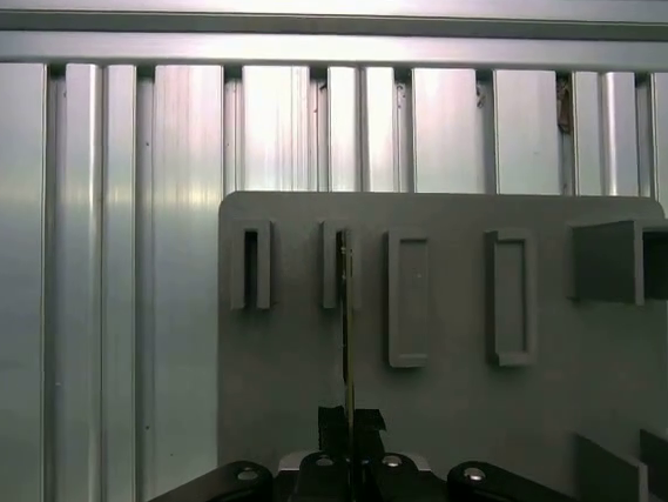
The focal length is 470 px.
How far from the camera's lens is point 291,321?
0.204 meters

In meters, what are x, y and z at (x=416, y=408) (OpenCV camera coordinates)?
(0.036, 0.070, 0.208)

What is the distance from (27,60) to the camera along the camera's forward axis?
8.02 inches

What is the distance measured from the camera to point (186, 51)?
21.0 cm

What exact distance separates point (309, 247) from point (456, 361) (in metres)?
0.083

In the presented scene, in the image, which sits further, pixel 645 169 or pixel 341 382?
pixel 645 169

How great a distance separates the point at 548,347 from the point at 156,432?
0.593 ft

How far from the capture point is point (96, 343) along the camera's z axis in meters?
0.204

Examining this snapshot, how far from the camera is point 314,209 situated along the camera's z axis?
0.674 feet

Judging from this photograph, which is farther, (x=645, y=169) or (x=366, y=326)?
(x=645, y=169)

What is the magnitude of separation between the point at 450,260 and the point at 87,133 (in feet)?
0.571

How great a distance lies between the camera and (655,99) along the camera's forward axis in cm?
23.1

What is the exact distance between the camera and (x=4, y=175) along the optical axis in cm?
20.1

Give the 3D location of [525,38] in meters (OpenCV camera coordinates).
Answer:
(0.093, -0.104, 0.228)

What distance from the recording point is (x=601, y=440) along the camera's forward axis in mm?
215

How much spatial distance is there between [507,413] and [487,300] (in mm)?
52

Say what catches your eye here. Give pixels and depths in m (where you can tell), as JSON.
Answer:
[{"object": "stick", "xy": [346, 335]}, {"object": "slotted fixture blocks", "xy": [334, 267], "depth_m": 0.192}, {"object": "plate", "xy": [446, 427], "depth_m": 0.209}]
